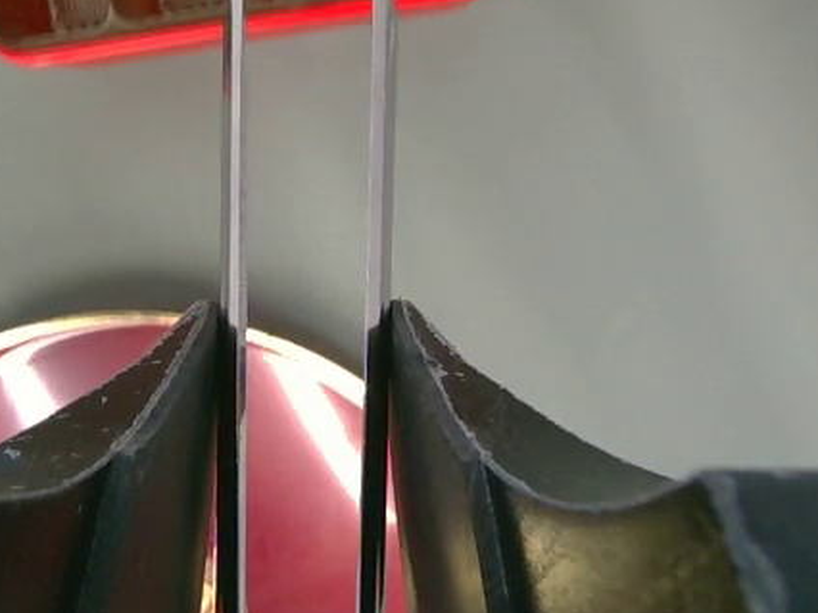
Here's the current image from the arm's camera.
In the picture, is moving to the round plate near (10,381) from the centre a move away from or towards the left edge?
towards
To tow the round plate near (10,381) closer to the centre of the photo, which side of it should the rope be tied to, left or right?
right
